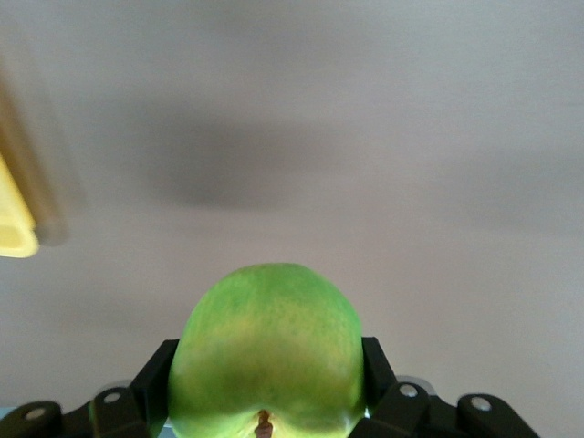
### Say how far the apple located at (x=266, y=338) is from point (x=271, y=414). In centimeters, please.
2.8 centimeters

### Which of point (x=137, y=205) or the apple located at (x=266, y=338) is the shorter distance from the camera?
The apple located at (x=266, y=338)

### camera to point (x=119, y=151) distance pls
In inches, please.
14.1 inches

